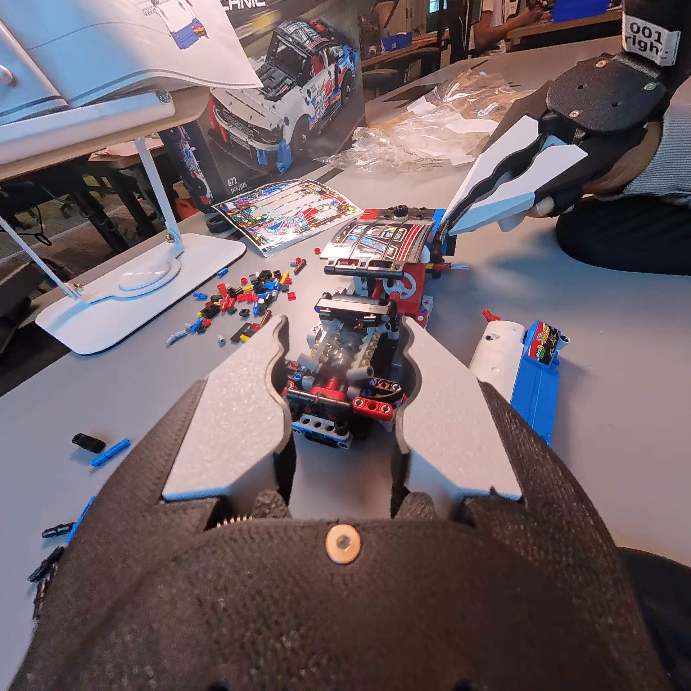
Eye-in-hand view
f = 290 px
Question: Tell me which of the sticker sheet at (284,213) and the grey table at (112,392) sits nearer to the lens. Answer in a sentence.
Answer: The closer one is the grey table.

Question: how far away is the part-built lego car at (374,299) from the camera in this shot
Report lengths in metres. Roughly is fine. Tell me briefly.
Answer: Depth: 0.19 m.

Question: Would the spot at (643,11) be more than 0.4 m from the camera in this shot?
Answer: no

Question: depth from camera for the spot at (587,8)
Report lengths in metres. Roughly is fine. Tell me briefly.
Answer: About 1.72 m.

Question: Which of these two is further from the camera: the spot at (629,528), the spot at (683,438)? Answer in a sentence.
Answer: The spot at (683,438), it's more distant.

Question: Is distance camera to the spot at (545,35) smaller than 4 m?
Answer: yes

